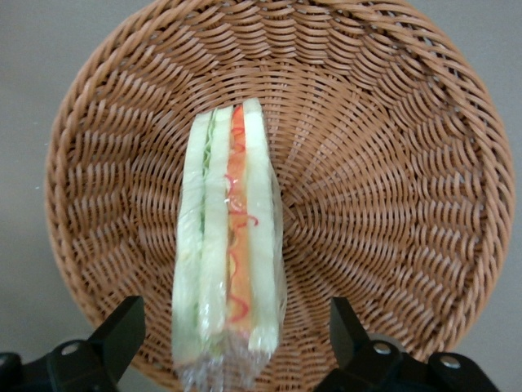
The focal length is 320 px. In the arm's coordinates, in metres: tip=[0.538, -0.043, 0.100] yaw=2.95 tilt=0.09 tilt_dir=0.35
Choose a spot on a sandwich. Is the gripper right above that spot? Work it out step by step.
Sandwich: at (227, 254)
Spot straight below the gripper: (239, 301)
Error right in the picture ≈ -0.004 m
Error up in the picture ≈ 0.029 m
Picture right, in the arm's axes = (cos(yaw), sin(yaw)) = (cos(2.95), sin(2.95)) = (-0.982, 0.190)
Picture up, in the arm's axes = (-sin(yaw), cos(yaw)) = (-0.190, -0.982)
Move = error right × picture right + error up × picture up = -0.004 × (-0.982, 0.190) + 0.029 × (-0.190, -0.982) = (-0.002, -0.029) m
Target = tip + move = (0.538, -0.043) + (-0.002, -0.029) = (0.536, -0.072) m
Length of the move = √((-0.002)² + (-0.029)²) = 0.029 m
Lined up (within 0.02 m)? 0.029 ≥ 0.02, so no
